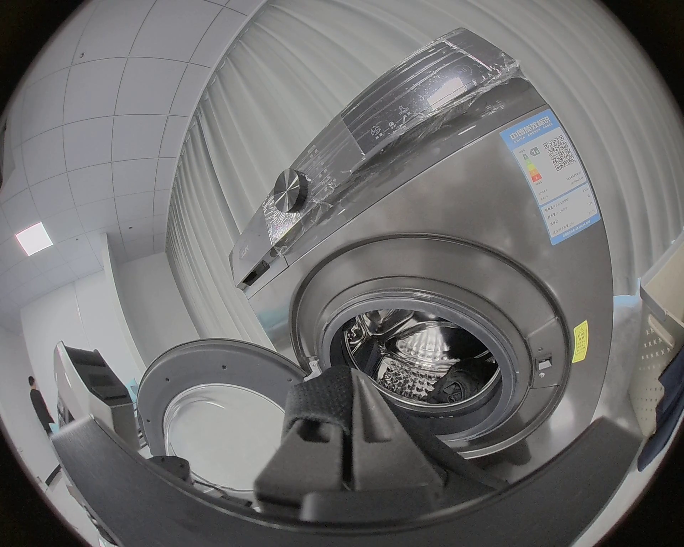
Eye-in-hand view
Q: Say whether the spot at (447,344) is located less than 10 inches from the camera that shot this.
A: No
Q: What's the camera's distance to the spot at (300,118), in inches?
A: Close to 28.8 inches.
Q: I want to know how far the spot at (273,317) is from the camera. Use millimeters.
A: It's about 373 millimeters away.
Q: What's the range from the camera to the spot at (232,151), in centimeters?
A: It's roughly 103.2 centimeters from the lens.
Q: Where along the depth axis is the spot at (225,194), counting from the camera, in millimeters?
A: It's roughly 1183 millimeters from the lens.
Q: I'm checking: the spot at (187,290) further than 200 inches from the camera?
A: No
